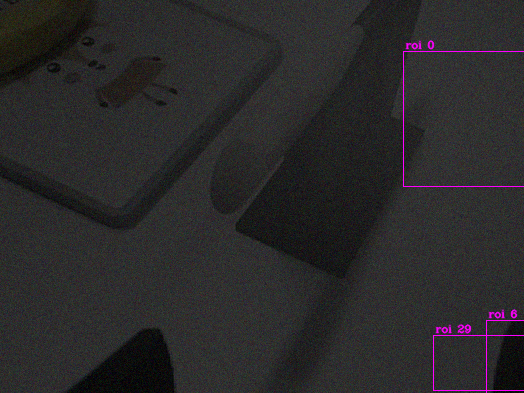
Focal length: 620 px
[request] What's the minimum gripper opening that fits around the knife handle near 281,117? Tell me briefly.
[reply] 21 mm wide.
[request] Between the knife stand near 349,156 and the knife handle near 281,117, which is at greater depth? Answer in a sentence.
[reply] That would be the knife stand.
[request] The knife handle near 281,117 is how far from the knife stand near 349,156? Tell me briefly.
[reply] About 139 mm.
